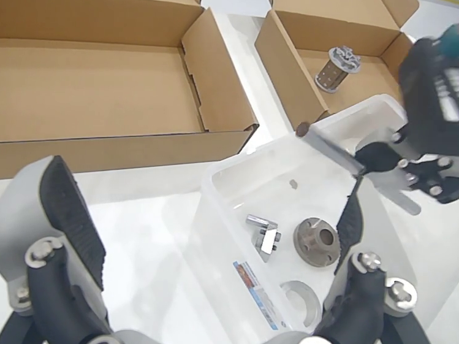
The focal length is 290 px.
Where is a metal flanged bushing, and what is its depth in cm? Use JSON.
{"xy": [315, 237], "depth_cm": 31.6}
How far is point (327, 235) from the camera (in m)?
0.330
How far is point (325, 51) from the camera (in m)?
0.560
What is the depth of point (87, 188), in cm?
30.2
